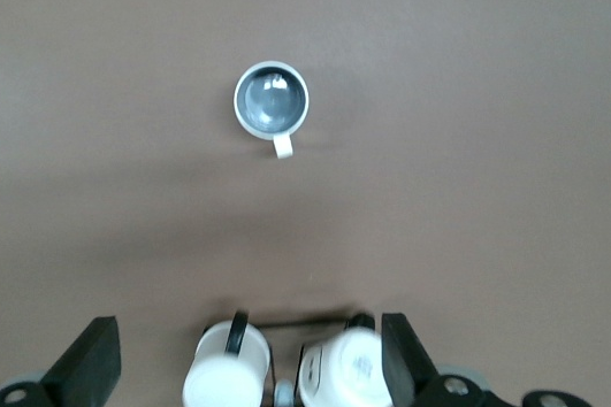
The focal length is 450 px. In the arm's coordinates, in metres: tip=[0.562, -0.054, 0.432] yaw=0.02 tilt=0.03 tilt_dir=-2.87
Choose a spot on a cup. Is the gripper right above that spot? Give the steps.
Cup: at (224, 382)
Where the gripper would land: (279, 164)
Error right in the picture: about -0.060 m
Error up in the picture: about -0.220 m
Picture right, in the arm's axes = (cos(yaw), sin(yaw)) = (cos(0.02), sin(0.02)) = (1.000, 0.020)
Picture up, in the arm's axes = (-sin(yaw), cos(yaw)) = (-0.020, 1.000)
Move = error right * picture right + error up * picture up = -0.060 * (1.000, 0.020) + (-0.220) * (-0.020, 1.000) = (-0.056, -0.221) m
Goal = tip + move = (0.562, -0.054) + (-0.056, -0.221) = (0.506, -0.275) m
Length of the move = sqrt((-0.056)^2 + (-0.221)^2) = 0.228 m
Lined up (within 0.02 m)? 0.228 >= 0.02, so no
